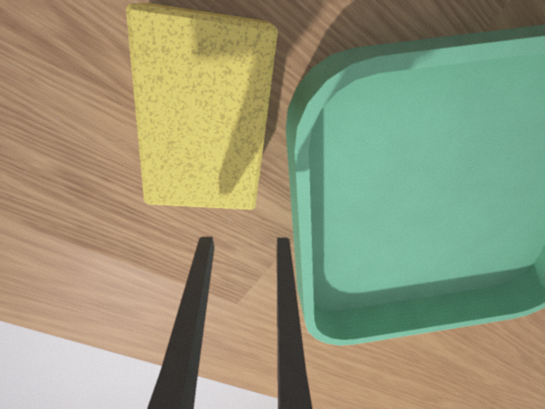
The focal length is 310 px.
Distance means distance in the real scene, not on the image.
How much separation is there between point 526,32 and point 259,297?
9.23 inches

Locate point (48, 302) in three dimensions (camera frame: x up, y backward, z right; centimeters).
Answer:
(-7.3, -23.6, -16.9)

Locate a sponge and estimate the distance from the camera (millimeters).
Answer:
(200,103), 133 millimeters

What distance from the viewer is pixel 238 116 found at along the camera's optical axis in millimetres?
138

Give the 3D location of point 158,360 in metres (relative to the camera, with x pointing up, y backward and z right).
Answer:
(-0.144, -0.290, -0.105)

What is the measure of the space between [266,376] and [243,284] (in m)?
0.140

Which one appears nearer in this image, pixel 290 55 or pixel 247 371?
pixel 290 55

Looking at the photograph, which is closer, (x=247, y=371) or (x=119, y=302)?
(x=119, y=302)

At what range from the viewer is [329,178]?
200mm

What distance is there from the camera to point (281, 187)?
0.203 meters

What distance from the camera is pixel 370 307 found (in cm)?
27.4

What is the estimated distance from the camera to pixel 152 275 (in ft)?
0.765

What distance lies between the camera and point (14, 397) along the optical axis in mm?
1752

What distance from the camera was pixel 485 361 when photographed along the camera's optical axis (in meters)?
0.361

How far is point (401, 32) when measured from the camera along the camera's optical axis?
0.161m

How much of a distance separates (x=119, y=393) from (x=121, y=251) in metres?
2.109

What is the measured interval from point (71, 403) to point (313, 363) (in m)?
2.201

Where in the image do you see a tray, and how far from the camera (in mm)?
(420,185), 211 mm

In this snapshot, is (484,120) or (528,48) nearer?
(528,48)
